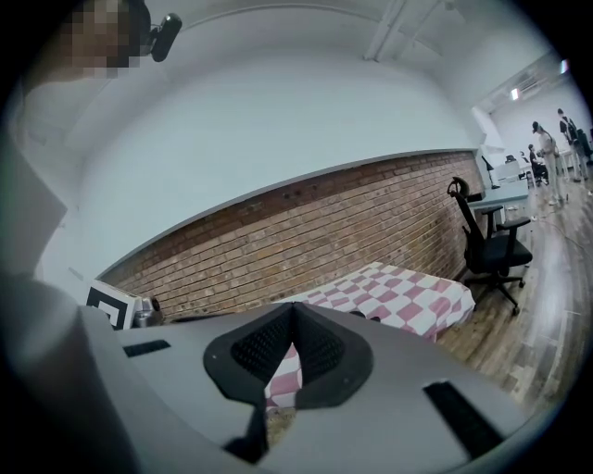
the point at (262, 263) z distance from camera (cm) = 84
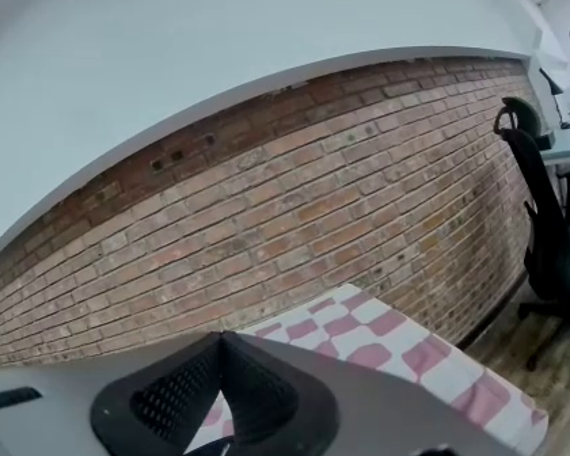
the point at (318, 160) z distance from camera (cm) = 67
